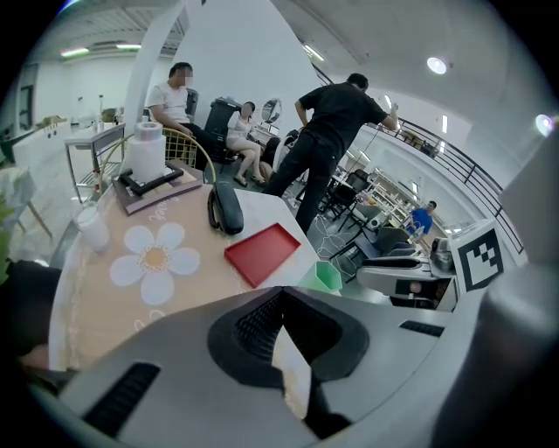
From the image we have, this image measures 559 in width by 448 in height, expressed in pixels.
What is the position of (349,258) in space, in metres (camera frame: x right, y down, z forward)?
(0.989, 0.509, 1.728)

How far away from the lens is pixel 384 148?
3473 mm

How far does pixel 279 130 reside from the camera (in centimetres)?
295.3

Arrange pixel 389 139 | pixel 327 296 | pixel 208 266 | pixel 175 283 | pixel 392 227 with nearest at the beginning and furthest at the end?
pixel 327 296 → pixel 175 283 → pixel 208 266 → pixel 392 227 → pixel 389 139

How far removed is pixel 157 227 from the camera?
22.7 cm

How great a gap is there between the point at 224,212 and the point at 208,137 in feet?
4.38

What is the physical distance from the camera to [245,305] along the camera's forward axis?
0.07 m

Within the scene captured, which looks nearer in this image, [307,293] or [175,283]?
[307,293]

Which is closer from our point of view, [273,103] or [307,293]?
[307,293]

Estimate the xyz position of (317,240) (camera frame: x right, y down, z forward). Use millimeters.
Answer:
(494, 230, 1723)

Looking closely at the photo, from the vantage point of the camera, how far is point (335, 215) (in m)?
2.63

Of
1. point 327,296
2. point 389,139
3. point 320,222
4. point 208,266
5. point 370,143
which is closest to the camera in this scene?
point 327,296

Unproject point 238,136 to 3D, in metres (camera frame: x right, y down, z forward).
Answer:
(-0.610, -1.260, 1.682)

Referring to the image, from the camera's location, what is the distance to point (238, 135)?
168.3cm

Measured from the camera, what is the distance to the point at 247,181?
6.761ft

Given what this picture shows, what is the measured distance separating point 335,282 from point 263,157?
2.20 m

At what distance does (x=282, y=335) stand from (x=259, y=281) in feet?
0.37

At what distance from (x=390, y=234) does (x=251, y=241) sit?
1655 mm

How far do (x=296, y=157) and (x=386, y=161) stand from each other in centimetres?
459.2

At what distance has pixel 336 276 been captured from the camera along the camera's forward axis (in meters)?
0.24

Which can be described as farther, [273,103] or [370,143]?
[370,143]

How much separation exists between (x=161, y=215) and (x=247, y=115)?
2.10 meters

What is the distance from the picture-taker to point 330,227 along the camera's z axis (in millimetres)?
2174
